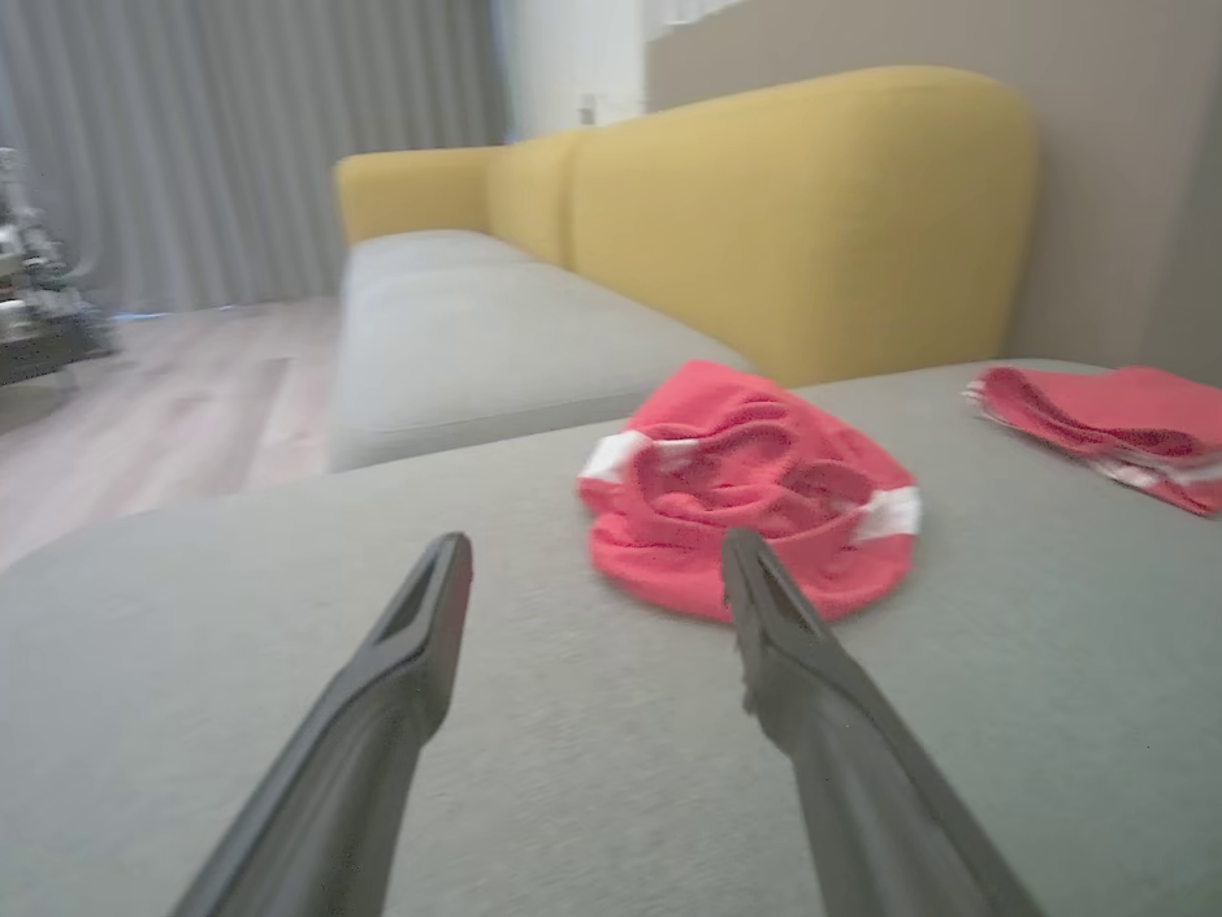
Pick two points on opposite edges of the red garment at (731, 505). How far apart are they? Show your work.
True span ≈ 17.3 cm
Endpoints: (608, 437), (887, 591)
Apparent span = √((887 − 608)² + (591 − 437)²) = 319 px
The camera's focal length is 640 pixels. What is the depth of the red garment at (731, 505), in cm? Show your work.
Distance from the camera = focal length × true span / apparent span = 640 × 17.3 / 319 = 34.7 cm
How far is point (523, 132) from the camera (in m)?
3.201
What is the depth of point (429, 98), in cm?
340.7
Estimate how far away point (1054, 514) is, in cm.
38.9
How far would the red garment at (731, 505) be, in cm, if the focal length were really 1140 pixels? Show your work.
Distance from the camera = focal length × true span / apparent span = 1140 × 17.3 / 319 = 61.8 cm
